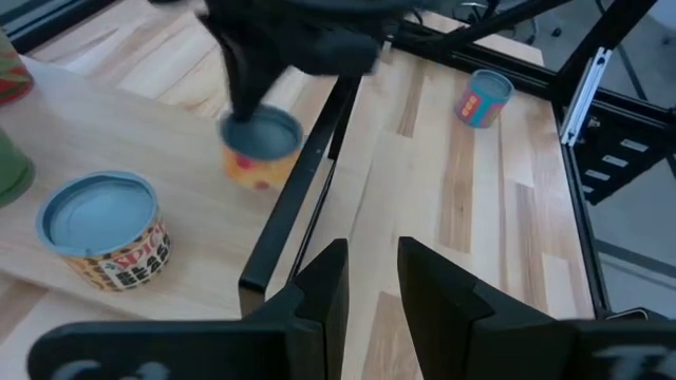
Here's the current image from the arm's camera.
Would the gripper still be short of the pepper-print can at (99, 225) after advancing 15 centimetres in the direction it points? No
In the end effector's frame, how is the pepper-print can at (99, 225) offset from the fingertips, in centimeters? Left: 16.5 centimetres, down: 3.8 centimetres, forward: 9.9 centimetres
